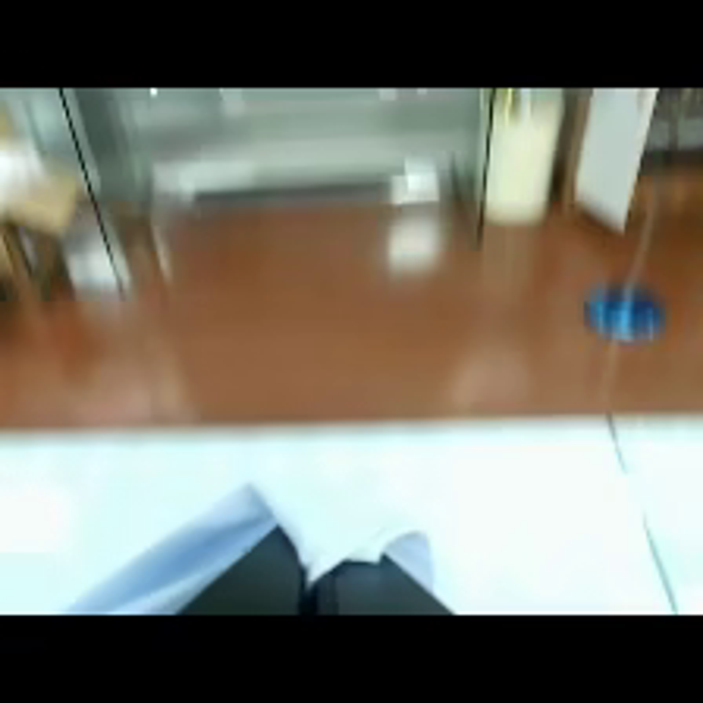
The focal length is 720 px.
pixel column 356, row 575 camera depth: 5.8 inches
